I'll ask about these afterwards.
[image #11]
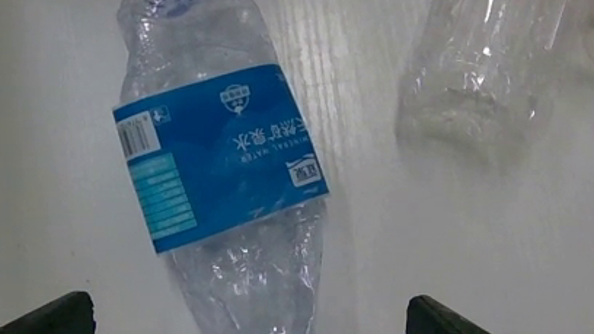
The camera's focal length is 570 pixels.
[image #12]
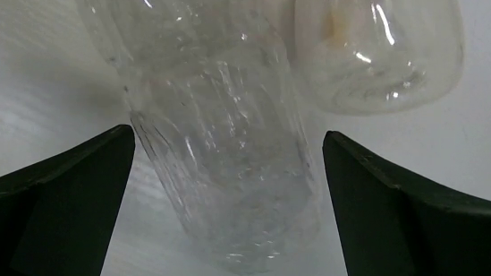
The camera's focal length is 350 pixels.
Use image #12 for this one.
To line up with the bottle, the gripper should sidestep right.
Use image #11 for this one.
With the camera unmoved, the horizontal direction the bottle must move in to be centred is right.
